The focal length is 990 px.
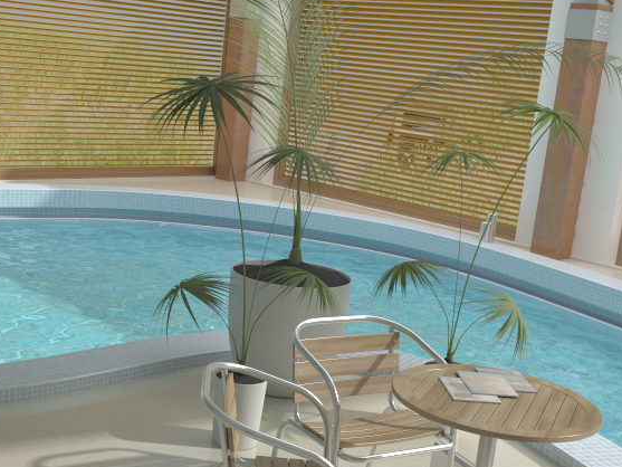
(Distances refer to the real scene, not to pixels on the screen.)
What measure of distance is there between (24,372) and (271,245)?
5.98m

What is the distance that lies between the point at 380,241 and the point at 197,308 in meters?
3.73

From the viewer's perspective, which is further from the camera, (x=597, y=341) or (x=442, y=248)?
(x=442, y=248)

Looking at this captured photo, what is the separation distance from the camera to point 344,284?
209 inches

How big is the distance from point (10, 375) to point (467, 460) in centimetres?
229

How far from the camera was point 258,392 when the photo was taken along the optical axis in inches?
176

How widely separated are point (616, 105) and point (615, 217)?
43.5 inches

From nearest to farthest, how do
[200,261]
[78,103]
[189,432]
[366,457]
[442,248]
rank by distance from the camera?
[366,457] → [189,432] → [200,261] → [442,248] → [78,103]

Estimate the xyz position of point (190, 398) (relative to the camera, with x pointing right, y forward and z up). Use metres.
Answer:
(-0.63, 5.09, -0.86)

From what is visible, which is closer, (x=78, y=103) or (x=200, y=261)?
(x=200, y=261)

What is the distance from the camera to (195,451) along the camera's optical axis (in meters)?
4.42

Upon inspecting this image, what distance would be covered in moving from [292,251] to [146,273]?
383cm

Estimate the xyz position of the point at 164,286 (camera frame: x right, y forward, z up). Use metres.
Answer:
(-1.26, 8.43, -0.46)

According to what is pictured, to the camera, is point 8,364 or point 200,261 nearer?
point 8,364

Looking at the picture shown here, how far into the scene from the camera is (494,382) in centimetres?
355

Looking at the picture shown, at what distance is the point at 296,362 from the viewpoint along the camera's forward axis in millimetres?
3982

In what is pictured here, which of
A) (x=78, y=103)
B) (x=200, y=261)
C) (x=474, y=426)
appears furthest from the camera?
(x=78, y=103)

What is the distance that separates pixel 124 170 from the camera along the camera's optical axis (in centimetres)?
1288

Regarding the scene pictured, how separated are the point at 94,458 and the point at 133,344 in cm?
144

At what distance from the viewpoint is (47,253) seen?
9.19m

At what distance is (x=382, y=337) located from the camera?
167 inches

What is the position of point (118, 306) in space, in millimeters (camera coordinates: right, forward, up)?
(-1500, 7634, -572)

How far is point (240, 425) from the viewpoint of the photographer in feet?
9.63
